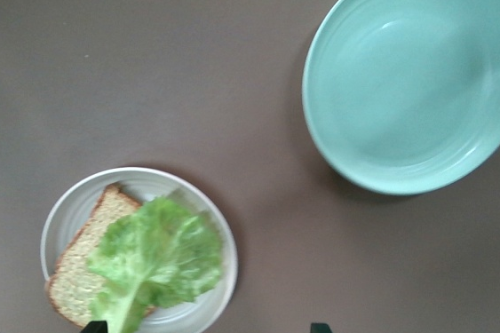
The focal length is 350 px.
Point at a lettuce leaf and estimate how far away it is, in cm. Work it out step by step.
Location: (157, 257)
Opposite edges: (92, 313), (206, 219)
Apparent span = sqrt((206 - 92)**2 + (313 - 219)**2) = 148 px
Physical span ~ 14.1 cm
Depth = focal length * physical span / apparent span = 350 * 14.1 / 148 = 33.3 cm
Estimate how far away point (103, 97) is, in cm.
33.6
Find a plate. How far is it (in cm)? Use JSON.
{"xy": [409, 75], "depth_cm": 32.2}
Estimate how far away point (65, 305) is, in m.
0.344
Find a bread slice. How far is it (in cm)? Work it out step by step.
Location: (72, 288)
Opposite edges: (62, 316), (118, 185)
Apparent span = sqrt((118 - 62)**2 + (316 - 185)**2) = 142 px
Physical span ~ 14.4 cm
Depth = focal length * physical span / apparent span = 350 * 14.4 / 142 = 35.5 cm
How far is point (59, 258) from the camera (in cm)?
34.0
